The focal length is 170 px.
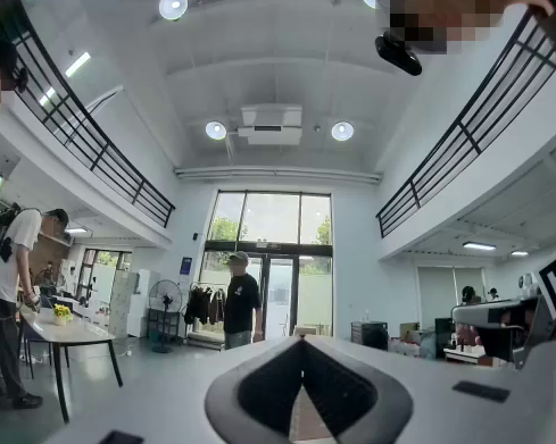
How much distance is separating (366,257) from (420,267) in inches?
68.65

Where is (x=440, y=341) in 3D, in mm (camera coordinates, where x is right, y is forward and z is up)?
(3743, 2283, -2652)

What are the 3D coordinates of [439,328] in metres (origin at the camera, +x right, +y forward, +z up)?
(4.160, 2.705, -2.641)

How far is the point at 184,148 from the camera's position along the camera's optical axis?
5.237 meters

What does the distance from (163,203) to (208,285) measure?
276.4 cm

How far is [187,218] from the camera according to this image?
4852 millimetres

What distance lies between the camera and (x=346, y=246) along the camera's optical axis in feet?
13.579

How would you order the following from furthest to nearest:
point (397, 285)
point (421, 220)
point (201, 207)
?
1. point (201, 207)
2. point (397, 285)
3. point (421, 220)

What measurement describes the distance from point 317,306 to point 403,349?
217.8 centimetres

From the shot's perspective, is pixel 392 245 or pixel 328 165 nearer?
pixel 392 245

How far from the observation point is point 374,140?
442.1cm

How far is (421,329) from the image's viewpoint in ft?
9.057

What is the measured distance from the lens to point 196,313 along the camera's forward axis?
134.81 inches

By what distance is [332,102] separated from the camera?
402.9cm

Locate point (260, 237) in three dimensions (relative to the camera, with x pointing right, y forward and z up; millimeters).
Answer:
(-475, 4711, -433)

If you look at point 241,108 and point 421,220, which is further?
point 241,108

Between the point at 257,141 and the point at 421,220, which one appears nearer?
the point at 421,220

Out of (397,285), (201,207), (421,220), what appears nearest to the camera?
(421,220)

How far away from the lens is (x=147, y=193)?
400.2 cm

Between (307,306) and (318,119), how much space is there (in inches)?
198.60

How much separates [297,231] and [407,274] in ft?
10.783

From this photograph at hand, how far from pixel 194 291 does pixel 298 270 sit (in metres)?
2.591

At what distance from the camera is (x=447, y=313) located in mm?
2999
